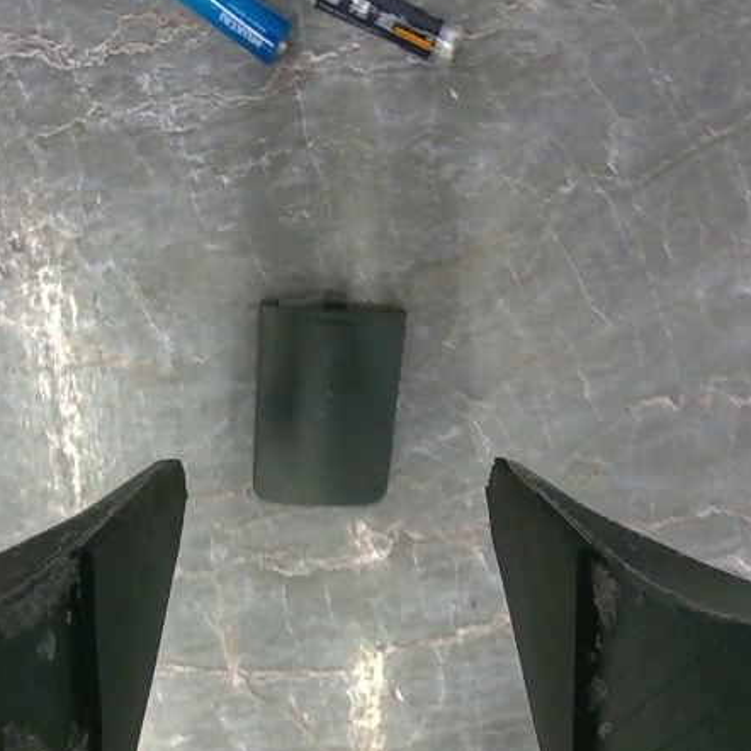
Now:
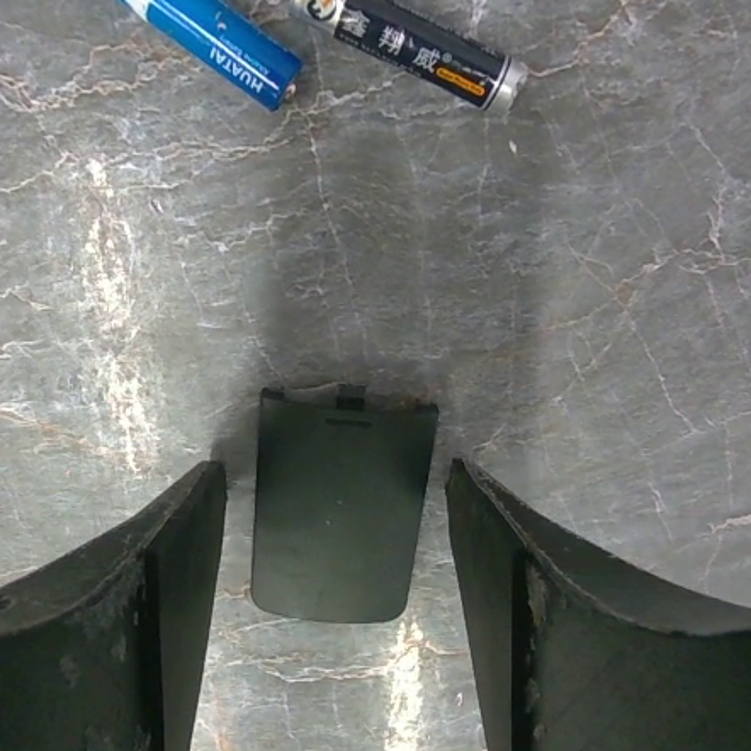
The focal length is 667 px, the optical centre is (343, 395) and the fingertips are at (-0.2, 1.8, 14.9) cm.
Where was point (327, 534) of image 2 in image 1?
[318, 425]
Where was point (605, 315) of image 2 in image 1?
[533, 229]
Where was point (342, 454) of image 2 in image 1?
[329, 352]
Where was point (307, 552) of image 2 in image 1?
[302, 444]
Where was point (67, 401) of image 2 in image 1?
[93, 319]
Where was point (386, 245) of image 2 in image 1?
[358, 175]
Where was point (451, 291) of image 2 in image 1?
[411, 212]
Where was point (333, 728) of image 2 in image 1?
[327, 618]
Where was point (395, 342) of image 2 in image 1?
[368, 257]
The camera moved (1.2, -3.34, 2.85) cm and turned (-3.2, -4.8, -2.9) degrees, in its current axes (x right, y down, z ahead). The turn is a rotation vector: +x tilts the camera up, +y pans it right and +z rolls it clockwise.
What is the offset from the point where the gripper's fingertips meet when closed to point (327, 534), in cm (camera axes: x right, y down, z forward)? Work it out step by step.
In image 1: (318, 425)
Lens distortion: small
With the camera's turn undone = (318, 425) rotated by (3.2, 4.8, 2.9) degrees = (373, 388)
Shift in y = 388 - 534 = -146 px
Pixels from centre = 388 - 395 = -7 px
Depth = (focal length * move down - pixels from centre * move ahead) / shift = (667 * (-3.34) - (-7) * 2.85) / (-146) = (-2227.78 - (-19.95)) / (-146) = -2207.83 / (-146) = 15.1 cm
Right of the camera = (x - centre x) * depth / focal length = (327 - 343) * 15.1 / 667 = -0.4 cm
Down from the camera = (y - centre y) * depth / focal length = (534 - 395) * 15.1 / 667 = 3.1 cm
From the fingertips = (right, down, depth) - fingertips = (-0.4, 3.1, 15.1) - (-0.2, 1.8, 14.9) = (-0.2, 1.3, 0.2) cm
Would closing now pinch that exact spot? yes
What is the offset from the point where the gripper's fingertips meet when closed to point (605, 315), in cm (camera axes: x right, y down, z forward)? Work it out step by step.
In image 1: (533, 229)
Lens distortion: small
With the camera's turn undone = (533, 229) rotated by (3.2, 4.8, 2.9) degrees = (608, 195)
Shift in y = 195 - 315 = -120 px
Pixels from centre = 195 - 395 = -200 px
Depth = (focal length * move down - pixels from centre * move ahead) / shift = (667 * (-3.34) - (-200) * 2.85) / (-120) = (-2227.78 - (-570)) / (-120) = -1657.78 / (-120) = 13.8 cm
Right of the camera = (x - centre x) * depth / focal length = (605 - 343) * 13.8 / 667 = 5.4 cm
Down from the camera = (y - centre y) * depth / focal length = (315 - 395) * 13.8 / 667 = -1.7 cm
From the fingertips = (right, down, depth) - fingertips = (5.4, -1.7, 13.8) - (-0.2, 1.8, 14.9) = (5.6, -3.5, -1.1) cm
Would closing now pinch that exact spot? no
